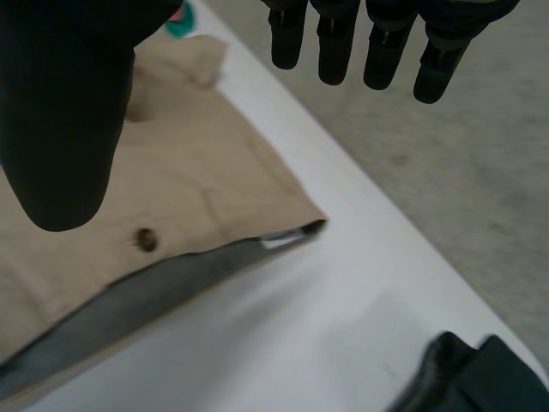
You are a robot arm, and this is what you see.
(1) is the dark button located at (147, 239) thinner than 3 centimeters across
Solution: Yes.
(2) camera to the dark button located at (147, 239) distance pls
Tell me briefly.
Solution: Along the camera's viewing axis, the dark button located at (147, 239) is 25.5 centimeters out.
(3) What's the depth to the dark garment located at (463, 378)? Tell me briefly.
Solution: In this image, the depth of the dark garment located at (463, 378) is roughly 29.2 centimeters.
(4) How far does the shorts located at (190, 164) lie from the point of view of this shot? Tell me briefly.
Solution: From where the picture was taken, the shorts located at (190, 164) is about 33.0 centimeters away.
